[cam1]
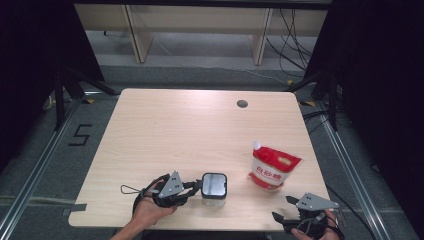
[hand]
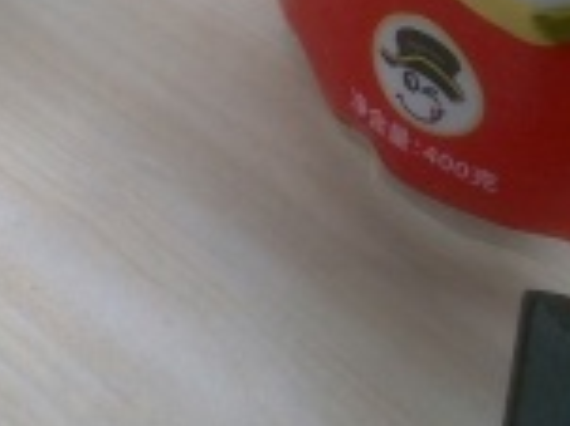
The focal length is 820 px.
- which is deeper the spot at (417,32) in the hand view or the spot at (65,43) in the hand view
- the spot at (65,43) in the hand view
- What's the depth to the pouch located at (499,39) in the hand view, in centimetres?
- 12.1 centimetres
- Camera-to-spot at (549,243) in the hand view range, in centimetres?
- 17.1 centimetres
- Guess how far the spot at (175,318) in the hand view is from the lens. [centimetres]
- 15.4 centimetres
